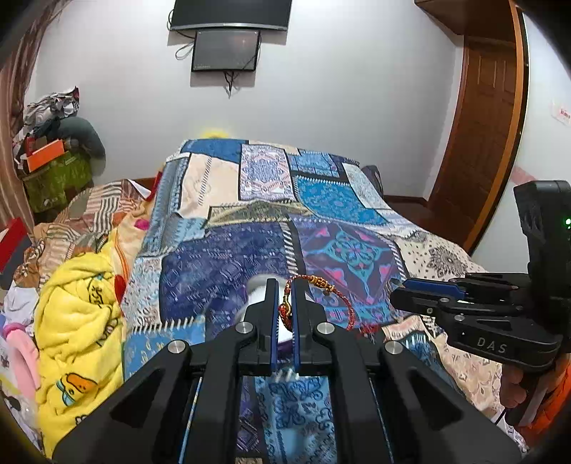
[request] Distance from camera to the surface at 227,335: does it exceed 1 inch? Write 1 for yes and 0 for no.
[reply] 1
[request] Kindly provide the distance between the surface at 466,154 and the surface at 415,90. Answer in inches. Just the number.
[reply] 28.9
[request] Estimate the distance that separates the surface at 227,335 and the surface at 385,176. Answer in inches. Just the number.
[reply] 80.1
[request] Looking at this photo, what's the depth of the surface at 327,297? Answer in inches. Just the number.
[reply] 11.3
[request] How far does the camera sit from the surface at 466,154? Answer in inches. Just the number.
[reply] 55.4
